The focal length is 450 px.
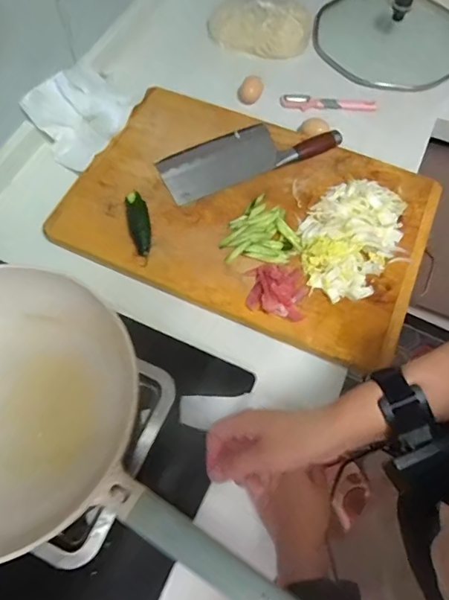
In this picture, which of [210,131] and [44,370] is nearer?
[44,370]

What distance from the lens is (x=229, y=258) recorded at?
26.77 inches

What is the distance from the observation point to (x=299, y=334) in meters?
0.634

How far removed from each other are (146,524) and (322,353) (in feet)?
1.098

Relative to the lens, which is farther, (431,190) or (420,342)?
(420,342)

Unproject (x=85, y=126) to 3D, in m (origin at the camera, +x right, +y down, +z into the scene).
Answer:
(-0.245, -0.303, 0.784)

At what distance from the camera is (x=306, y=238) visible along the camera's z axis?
690 millimetres

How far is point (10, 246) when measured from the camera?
73.6cm

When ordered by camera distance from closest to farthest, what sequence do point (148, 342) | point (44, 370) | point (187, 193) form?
1. point (44, 370)
2. point (148, 342)
3. point (187, 193)

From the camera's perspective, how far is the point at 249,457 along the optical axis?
1.287 ft

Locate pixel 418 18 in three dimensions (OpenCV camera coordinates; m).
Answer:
(0.390, -0.566, 0.900)

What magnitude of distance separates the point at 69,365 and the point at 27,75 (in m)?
0.507

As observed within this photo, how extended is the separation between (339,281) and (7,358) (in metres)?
0.460

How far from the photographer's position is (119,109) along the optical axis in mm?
798

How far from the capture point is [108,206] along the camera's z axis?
0.725m

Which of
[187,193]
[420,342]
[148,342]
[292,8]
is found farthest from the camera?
[420,342]

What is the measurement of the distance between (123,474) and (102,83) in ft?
2.282

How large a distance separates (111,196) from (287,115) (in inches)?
14.91

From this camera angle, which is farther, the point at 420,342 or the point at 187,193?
the point at 420,342

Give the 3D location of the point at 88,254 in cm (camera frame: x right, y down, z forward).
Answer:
(-21.1, -7.1, 69.6)

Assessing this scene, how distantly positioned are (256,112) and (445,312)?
0.974 meters

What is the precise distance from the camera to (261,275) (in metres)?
0.653

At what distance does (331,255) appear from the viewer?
67.0cm
